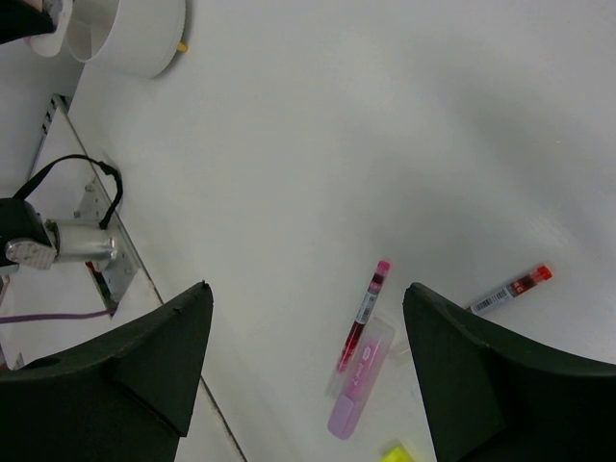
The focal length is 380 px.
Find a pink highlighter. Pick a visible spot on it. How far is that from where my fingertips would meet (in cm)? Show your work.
Where the fingertips would meet: at (307, 290), depth ~ 14.9 cm
Pink highlighter: at (371, 353), depth ~ 32.8 cm
Forward = object depth - fingertip depth = 32.8 - 14.9 = 17.9 cm
Right of the fingertips ~ 5.1 cm
Down from the fingertips ~ 8.1 cm
Total distance = sqrt(forward**2 + right**2 + down**2) = sqrt(17.9**2 + 5.1**2 + 8.1**2) = 20.3 cm
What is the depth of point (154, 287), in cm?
53.5
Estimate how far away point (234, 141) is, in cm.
43.5
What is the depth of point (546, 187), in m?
0.26
